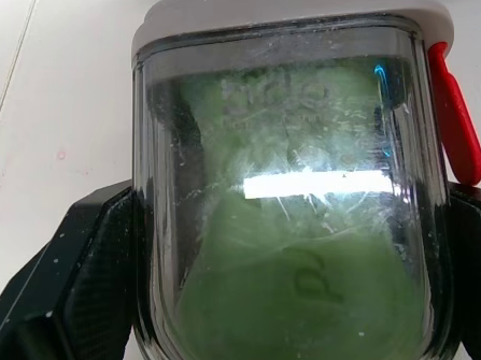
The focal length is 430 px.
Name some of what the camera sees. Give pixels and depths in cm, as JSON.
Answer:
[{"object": "red latch", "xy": [454, 131], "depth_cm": 8.5}]

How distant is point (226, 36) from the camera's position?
8.4 centimetres

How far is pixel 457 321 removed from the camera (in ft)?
0.255

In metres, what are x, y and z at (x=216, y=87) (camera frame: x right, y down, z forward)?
(-0.005, -0.018, 0.082)

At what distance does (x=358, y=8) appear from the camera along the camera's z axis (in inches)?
3.17

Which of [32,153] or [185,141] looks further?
[32,153]

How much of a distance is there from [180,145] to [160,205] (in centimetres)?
1.2

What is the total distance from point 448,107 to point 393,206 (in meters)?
0.028

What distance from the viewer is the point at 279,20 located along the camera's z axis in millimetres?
82

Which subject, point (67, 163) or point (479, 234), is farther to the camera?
point (67, 163)

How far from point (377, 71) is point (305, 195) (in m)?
0.028

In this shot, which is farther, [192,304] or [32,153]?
[32,153]

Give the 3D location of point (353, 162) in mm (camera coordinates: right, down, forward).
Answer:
(21, -3, 77)

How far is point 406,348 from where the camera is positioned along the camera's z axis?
0.237 ft

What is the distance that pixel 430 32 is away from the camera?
0.085 meters

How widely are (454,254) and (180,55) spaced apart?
0.066 m

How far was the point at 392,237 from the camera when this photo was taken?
0.242 ft

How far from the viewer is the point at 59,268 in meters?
0.063
